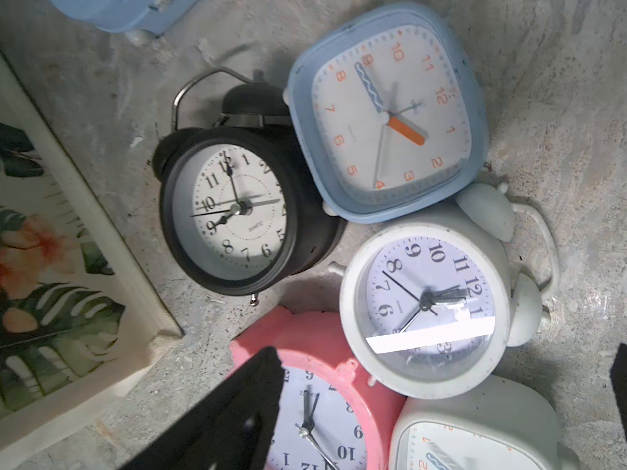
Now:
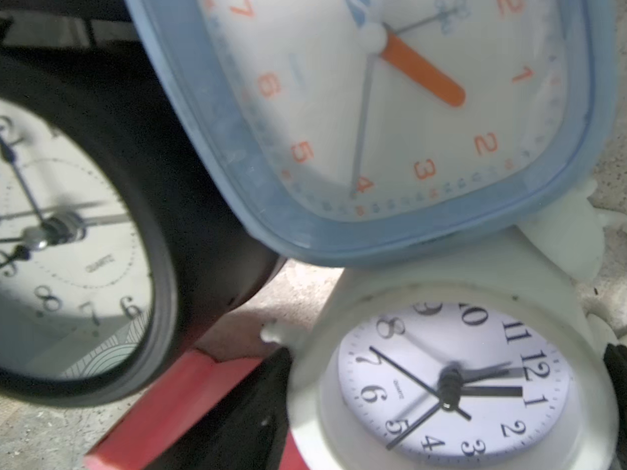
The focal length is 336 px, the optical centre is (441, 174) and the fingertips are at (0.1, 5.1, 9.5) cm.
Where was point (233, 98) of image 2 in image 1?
[323, 146]
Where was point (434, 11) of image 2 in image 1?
[410, 105]
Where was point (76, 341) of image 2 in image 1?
[237, 268]
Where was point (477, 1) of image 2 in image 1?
[428, 100]
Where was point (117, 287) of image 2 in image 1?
[261, 239]
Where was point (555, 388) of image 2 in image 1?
[486, 301]
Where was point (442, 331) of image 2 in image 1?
[421, 266]
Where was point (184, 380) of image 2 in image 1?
[274, 320]
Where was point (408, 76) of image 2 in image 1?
[400, 132]
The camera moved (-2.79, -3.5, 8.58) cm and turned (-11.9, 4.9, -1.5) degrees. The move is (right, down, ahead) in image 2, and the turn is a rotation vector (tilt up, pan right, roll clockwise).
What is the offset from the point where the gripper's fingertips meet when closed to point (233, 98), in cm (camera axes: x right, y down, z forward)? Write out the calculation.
Match in image 1: (323, 146)
Lens distortion: small
Without the rotation = (323, 146) rotated by (11.9, -4.9, 1.5) degrees = (286, 67)
Parallax in x = 286 - 233 = 53 px
Pixels from centre = 286 - 441 = -155 px
Depth = (focal length * move right - pixels from centre * move ahead) / parallax = (336 * (-2.79) - (-155) * 8.58) / 53 = (-937.44 - (-1329.9)) / 53 = 392.46 / 53 = 7.4 cm
Right of the camera = (x - centre x) * depth / focal length = (233 - 441) * 7.4 / 336 = -4.6 cm
Down from the camera = (y - centre y) * depth / focal length = (98 - 174) * 7.4 / 336 = -1.7 cm
From the fingertips = (right, down, depth) - fingertips = (-4.6, -1.7, 7.4) - (0.1, 5.1, 9.5) = (-4.7, -6.8, -2.1) cm
Between the fingers? no
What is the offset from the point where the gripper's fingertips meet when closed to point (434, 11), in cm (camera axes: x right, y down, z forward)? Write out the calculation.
Match in image 1: (410, 105)
Lens distortion: small
Without the rotation = (410, 105) rotated by (11.9, -4.9, 1.5) degrees = (380, 25)
Parallax in x = 380 - 434 = -54 px
Pixels from centre = 380 - 441 = -61 px
Depth = (focal length * move right - pixels from centre * move ahead) / parallax = (336 * (-2.79) - (-61) * 8.58) / (-54) = (-937.44 - (-523.38)) / (-54) = -414.06 / (-54) = 7.7 cm
Right of the camera ~ -0.2 cm
Down from the camera ~ -3.5 cm
From the fingertips = (right, down, depth) - fingertips = (-0.2, -3.5, 7.7) - (0.1, 5.1, 9.5) = (-0.3, -8.6, -1.8) cm
Between the fingers? no
